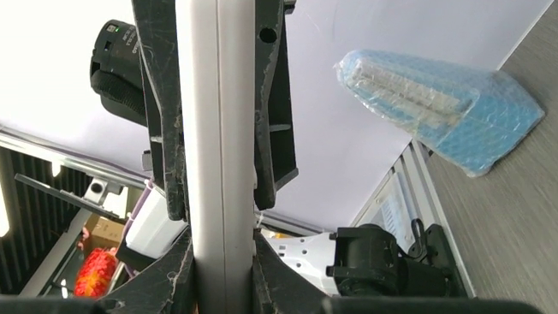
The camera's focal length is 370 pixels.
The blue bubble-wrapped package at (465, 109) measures 97 millimeters across.
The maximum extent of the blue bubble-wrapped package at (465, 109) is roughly 190 millimeters.
